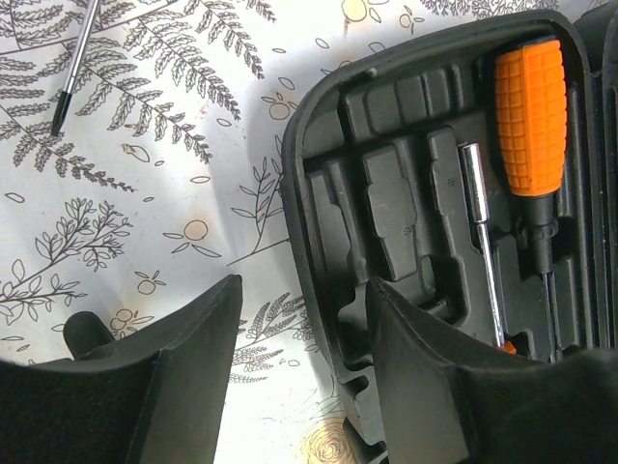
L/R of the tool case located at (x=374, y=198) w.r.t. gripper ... Right.
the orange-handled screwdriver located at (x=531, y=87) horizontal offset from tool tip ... 92mm right.
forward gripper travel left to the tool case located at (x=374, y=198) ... 17mm.
